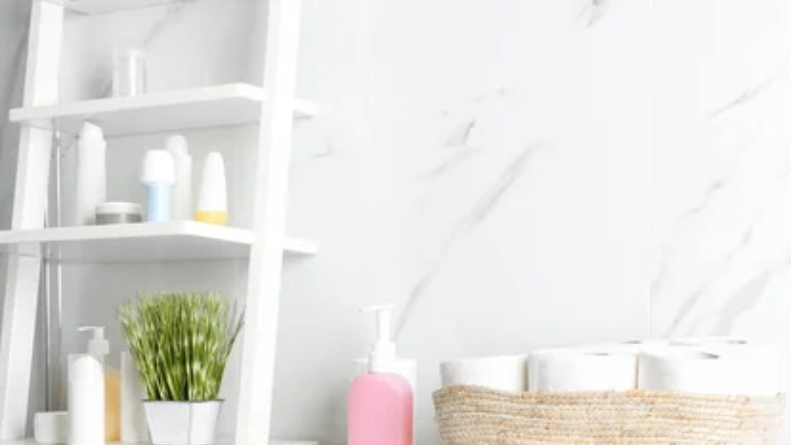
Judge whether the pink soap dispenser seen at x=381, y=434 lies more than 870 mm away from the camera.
Yep

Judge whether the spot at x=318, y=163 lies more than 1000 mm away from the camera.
Yep

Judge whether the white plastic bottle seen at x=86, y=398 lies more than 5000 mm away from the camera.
Nope

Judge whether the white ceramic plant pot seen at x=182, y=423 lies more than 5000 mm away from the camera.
Nope

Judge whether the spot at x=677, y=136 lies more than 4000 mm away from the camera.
Nope

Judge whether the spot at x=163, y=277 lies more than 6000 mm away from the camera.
Nope

